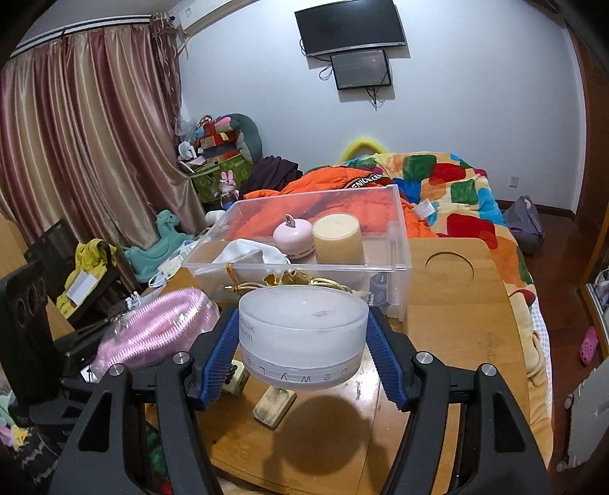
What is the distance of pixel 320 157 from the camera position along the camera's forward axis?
1826 mm

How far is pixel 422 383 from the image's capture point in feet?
0.202

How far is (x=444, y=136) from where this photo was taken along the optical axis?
1348mm

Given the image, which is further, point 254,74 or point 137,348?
point 254,74

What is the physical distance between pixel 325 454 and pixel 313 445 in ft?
0.044

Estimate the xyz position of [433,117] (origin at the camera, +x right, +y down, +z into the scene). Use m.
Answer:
(0.970, -0.983, 1.300)

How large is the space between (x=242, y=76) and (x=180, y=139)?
81.8 centimetres

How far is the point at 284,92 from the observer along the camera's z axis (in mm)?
1558

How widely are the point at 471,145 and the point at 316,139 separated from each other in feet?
4.116

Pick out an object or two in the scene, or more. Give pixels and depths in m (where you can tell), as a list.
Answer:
- gold-trimmed red pouch (301, 280)
- bagged rope (160, 324)
- white pouch (247, 253): 0.239 m
- cream candle (337, 238): 0.238 m
- frosted white round jar (303, 339): 0.084 m
- pink round gadget (293, 238): 0.316 m

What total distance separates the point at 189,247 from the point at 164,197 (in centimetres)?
110.5

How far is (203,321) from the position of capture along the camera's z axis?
0.465ft

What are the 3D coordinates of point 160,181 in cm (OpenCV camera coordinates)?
(-117.2, -59.8, 166.0)

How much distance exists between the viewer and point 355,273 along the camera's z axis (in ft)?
0.644

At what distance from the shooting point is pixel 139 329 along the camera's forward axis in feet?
0.445

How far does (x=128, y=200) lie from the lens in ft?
4.812

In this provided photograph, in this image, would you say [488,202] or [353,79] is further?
[353,79]

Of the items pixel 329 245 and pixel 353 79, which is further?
pixel 353 79
